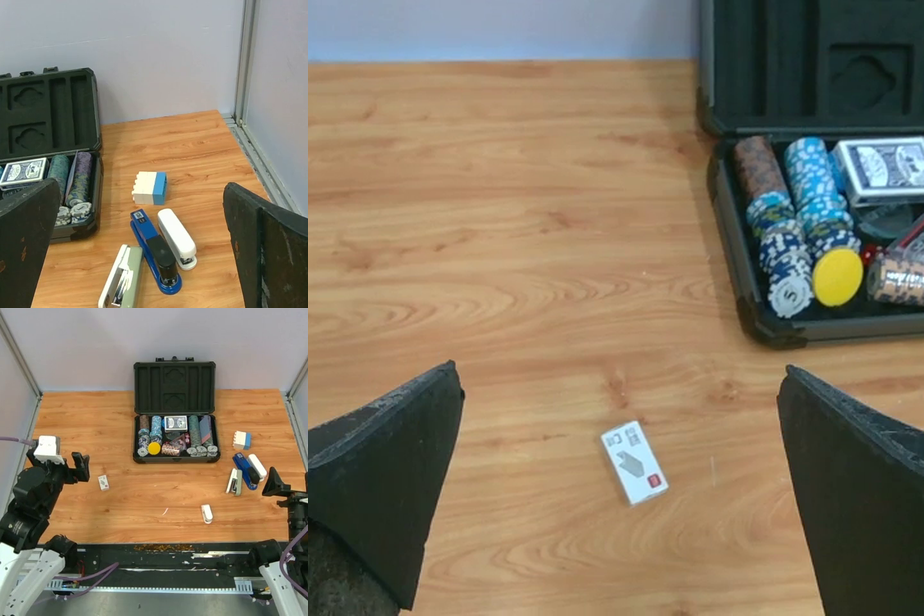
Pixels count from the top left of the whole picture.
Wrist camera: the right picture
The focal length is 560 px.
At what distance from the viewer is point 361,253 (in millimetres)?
499

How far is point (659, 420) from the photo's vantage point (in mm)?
437

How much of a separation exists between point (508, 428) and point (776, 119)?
385 millimetres

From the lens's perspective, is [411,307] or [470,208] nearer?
[411,307]

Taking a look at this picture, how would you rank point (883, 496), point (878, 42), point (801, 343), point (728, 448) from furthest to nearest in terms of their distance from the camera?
point (878, 42) > point (801, 343) > point (728, 448) > point (883, 496)

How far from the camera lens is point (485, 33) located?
62.9 centimetres

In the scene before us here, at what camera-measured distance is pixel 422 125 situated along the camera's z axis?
58.4 centimetres

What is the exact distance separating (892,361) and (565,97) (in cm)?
43.4

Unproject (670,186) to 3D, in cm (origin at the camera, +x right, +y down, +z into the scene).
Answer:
(5.5, -12.3, 56.3)

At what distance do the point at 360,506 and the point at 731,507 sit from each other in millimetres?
358

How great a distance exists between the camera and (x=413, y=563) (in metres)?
0.116

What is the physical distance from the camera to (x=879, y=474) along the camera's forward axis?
9.1 cm

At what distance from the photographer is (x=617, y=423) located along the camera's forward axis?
0.433m

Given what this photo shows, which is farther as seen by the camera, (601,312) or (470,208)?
(470,208)

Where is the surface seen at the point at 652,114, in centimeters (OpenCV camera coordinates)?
(4.1, -21.4, 61.5)

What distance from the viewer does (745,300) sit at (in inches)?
18.20

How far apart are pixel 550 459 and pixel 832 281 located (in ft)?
0.889

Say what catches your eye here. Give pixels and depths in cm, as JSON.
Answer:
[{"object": "staples", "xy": [634, 462], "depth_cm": 40.1}, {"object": "counter", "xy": [456, 231], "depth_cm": 51.7}]
